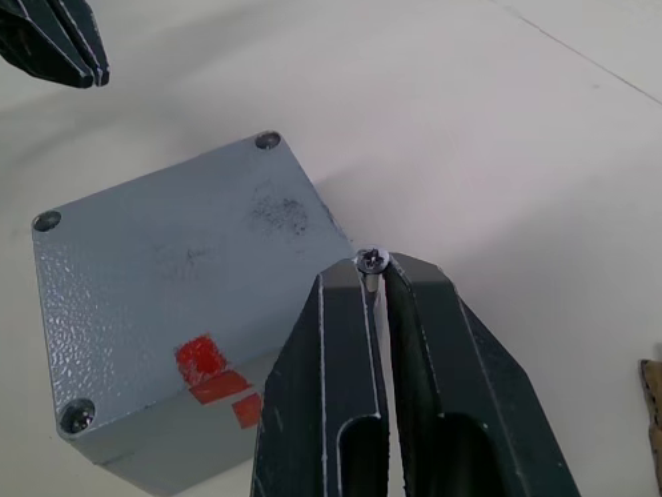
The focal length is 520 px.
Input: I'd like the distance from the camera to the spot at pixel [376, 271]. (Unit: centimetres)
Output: Depth: 9.8 centimetres.
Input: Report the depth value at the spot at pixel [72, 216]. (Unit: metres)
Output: Depth: 0.148 metres.
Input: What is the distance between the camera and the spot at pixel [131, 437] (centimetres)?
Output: About 11.9 centimetres.
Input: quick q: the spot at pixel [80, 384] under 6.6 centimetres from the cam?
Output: no
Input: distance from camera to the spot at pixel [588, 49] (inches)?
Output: It's roughly 10.8 inches from the lens.
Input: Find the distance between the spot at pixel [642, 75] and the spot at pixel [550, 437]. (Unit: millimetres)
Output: I get 259 millimetres.
